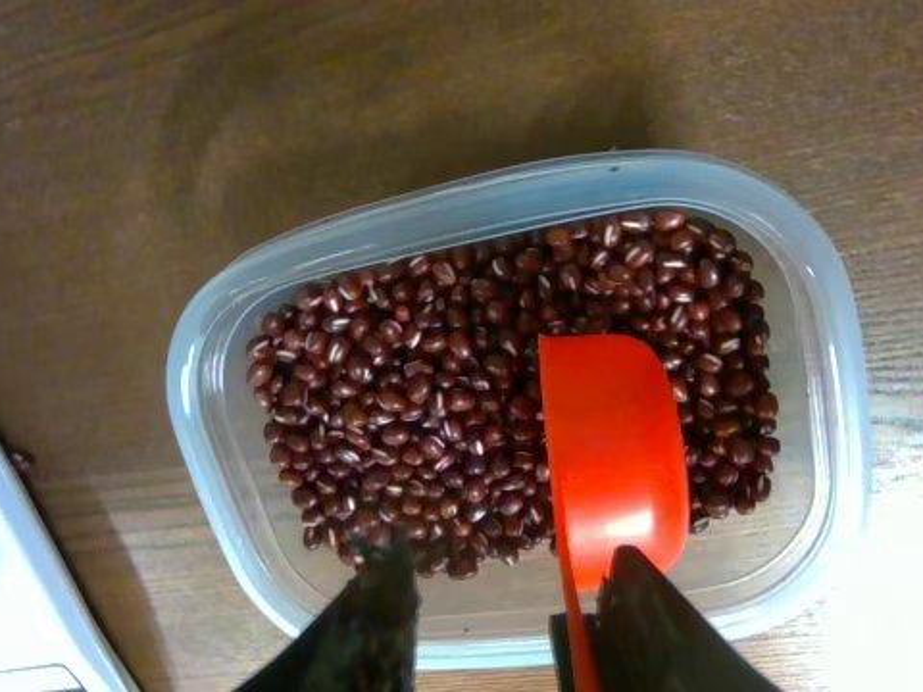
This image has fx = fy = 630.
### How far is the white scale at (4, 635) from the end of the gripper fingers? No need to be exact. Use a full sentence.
From the end effector fingertips to the white scale it is 0.29 m.

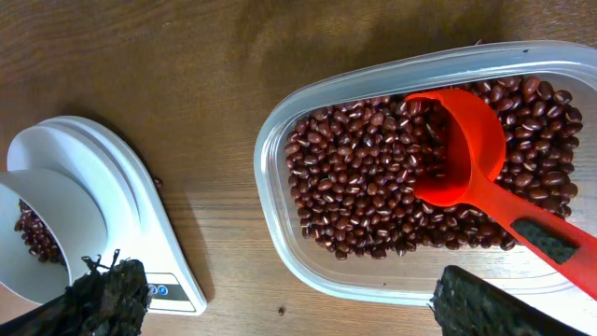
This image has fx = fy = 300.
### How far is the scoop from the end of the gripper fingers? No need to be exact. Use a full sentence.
From the end effector fingertips to the scoop it is 0.08 m.

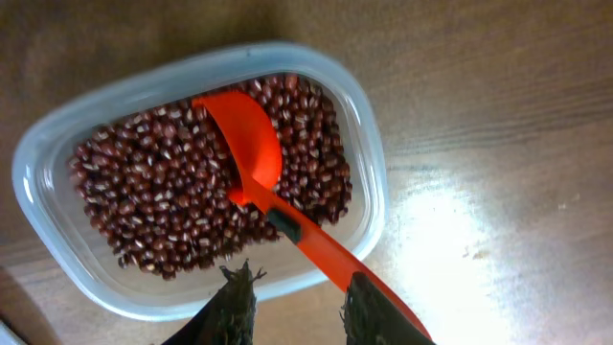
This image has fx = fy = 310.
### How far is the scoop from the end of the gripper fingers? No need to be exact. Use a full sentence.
From the end effector fingertips to the scoop it is 0.09 m.

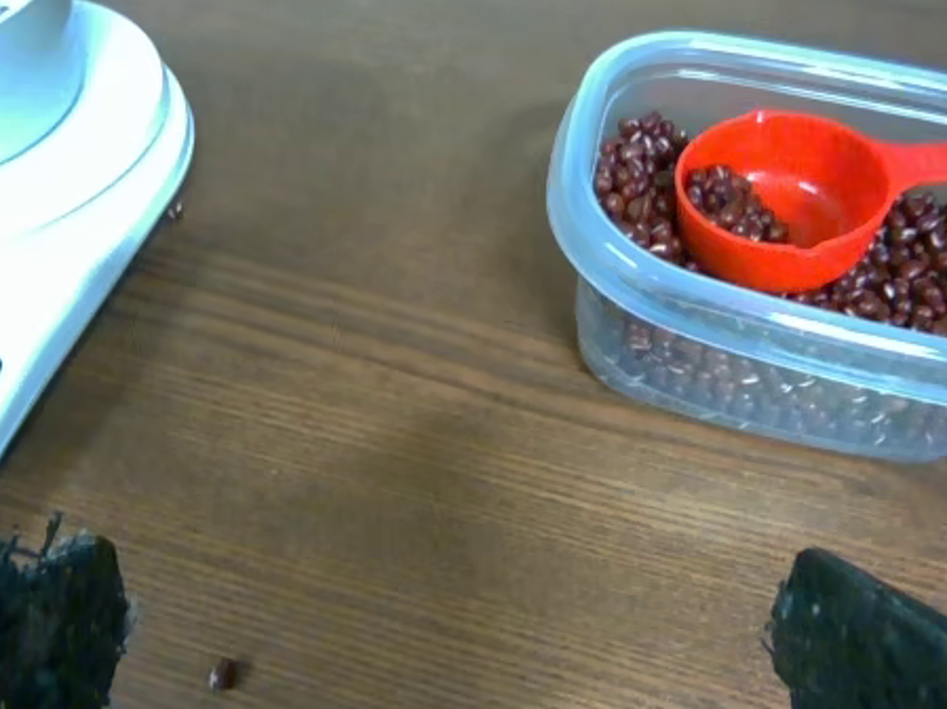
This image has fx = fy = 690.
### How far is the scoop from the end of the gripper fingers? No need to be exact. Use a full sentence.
From the end effector fingertips to the scoop it is 0.18 m.

